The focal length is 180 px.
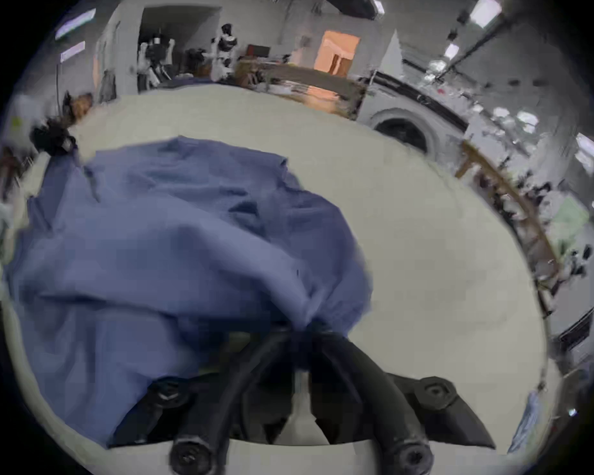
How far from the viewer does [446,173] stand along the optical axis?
0.458m

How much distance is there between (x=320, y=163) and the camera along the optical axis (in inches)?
9.95

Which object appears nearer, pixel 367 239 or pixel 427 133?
pixel 367 239

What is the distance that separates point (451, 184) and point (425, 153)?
0.601 meters

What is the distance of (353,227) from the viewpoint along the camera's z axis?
0.592ft

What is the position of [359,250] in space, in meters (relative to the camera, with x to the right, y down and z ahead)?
(0.056, 0.012, 0.158)

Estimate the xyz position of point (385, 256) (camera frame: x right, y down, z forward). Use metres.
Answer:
(0.087, 0.018, 0.165)

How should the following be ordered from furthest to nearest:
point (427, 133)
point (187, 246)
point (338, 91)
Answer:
point (338, 91)
point (427, 133)
point (187, 246)

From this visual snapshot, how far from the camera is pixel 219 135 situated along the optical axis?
26.1 cm

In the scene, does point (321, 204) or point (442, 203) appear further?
point (442, 203)

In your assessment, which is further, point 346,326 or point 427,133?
point 427,133

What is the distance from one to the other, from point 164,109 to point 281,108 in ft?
1.154

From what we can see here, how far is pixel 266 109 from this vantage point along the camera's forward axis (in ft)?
1.382

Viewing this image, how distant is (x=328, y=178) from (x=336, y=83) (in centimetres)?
110.6

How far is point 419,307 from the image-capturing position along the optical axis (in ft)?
0.440

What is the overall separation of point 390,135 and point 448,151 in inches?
14.03

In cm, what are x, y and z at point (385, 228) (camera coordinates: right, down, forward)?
(10.0, -1.1, 19.2)

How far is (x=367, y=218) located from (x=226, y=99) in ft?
1.970

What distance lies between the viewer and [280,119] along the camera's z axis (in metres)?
0.373

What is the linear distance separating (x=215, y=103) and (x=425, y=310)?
0.642 meters

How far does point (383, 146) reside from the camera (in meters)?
0.403

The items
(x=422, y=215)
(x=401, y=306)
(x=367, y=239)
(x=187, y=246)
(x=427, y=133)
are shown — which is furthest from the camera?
(x=427, y=133)

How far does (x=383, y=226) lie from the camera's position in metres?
0.192
